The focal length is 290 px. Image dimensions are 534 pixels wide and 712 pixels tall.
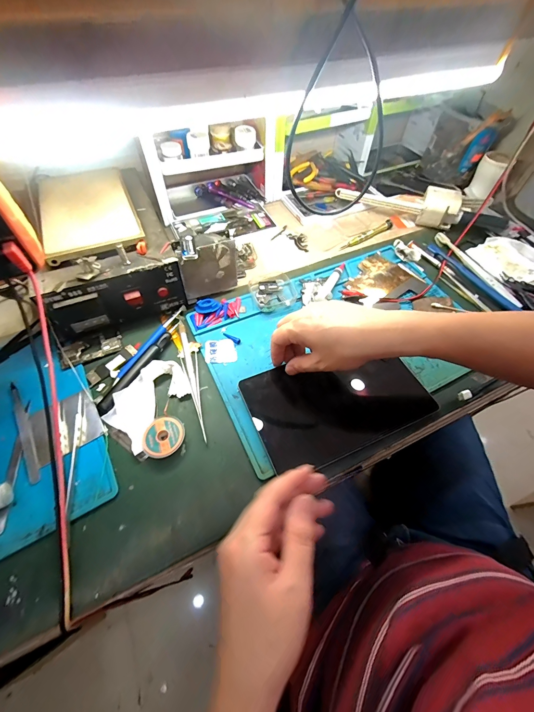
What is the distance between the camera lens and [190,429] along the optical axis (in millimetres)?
329

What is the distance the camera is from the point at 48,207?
0.382 meters

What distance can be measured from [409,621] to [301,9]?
576mm

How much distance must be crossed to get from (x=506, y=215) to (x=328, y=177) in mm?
324

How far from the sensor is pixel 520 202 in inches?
22.63

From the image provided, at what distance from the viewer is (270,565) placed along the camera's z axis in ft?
0.673

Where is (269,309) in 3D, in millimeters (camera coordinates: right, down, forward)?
(3, -67, 418)

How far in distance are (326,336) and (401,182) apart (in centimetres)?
53.0

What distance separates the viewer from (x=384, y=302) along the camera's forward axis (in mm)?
437

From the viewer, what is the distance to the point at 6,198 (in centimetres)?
23.3

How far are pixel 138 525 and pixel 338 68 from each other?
0.480 m

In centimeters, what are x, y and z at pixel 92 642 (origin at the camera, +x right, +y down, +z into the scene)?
(-44.2, 72.6, 74.4)

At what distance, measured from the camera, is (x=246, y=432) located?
1.076 ft

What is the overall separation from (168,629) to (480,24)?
4.176ft

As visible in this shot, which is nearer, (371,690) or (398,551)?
(371,690)

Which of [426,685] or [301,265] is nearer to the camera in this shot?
[426,685]

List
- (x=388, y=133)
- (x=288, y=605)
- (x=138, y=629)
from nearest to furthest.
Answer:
(x=288, y=605)
(x=388, y=133)
(x=138, y=629)

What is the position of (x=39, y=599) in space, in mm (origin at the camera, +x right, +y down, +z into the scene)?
(-190, 203, 245)

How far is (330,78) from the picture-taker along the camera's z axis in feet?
0.977

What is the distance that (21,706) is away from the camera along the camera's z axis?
2.263ft

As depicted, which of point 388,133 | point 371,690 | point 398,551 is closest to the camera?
point 371,690

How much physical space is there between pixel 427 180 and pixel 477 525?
65.5 cm

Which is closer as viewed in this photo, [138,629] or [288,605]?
[288,605]
